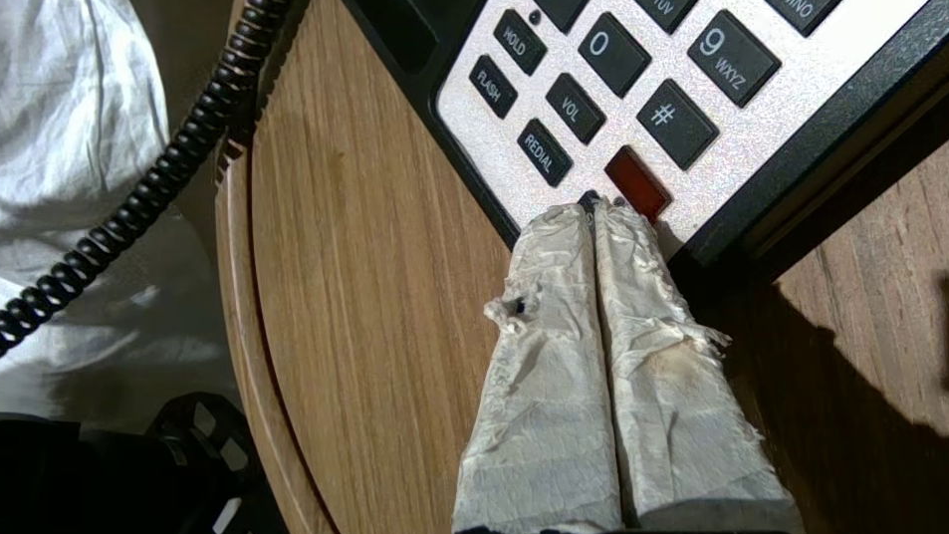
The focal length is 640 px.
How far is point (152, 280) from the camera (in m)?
0.50
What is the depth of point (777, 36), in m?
0.11
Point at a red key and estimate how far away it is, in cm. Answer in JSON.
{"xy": [637, 182], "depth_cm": 13.0}
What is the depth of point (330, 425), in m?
0.25
